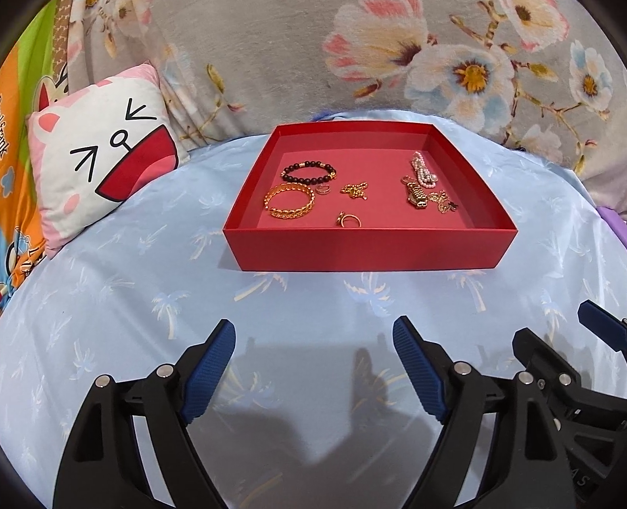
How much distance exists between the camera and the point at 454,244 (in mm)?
166

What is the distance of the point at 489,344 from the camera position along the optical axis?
133 mm

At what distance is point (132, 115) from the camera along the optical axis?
0.313 meters

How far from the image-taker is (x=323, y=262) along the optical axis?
190mm

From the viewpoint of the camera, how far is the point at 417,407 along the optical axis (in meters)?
0.112

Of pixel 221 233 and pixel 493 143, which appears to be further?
pixel 493 143

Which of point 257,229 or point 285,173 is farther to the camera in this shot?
point 285,173

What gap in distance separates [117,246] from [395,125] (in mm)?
435

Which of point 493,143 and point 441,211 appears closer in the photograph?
point 441,211

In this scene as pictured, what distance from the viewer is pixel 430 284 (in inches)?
7.13

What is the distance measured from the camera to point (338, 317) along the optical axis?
0.167m

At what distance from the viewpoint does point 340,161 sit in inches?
12.91

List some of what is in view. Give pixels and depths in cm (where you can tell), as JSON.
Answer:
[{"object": "small ring", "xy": [323, 189]}, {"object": "cat-face pillow", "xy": [102, 171]}, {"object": "gold ring", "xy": [348, 221]}, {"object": "flowered blanket", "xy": [391, 60], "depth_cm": 29.5}, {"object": "gold bracelet", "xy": [290, 201]}, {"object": "tangled chain", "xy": [444, 203]}]

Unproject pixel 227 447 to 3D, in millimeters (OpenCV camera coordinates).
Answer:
(-48, 109, 99)

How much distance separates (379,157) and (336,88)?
172 millimetres

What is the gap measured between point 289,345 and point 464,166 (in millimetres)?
263

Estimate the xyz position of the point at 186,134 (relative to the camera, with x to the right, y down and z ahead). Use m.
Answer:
(-0.308, -0.292, 0.482)

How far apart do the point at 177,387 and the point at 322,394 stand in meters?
0.089
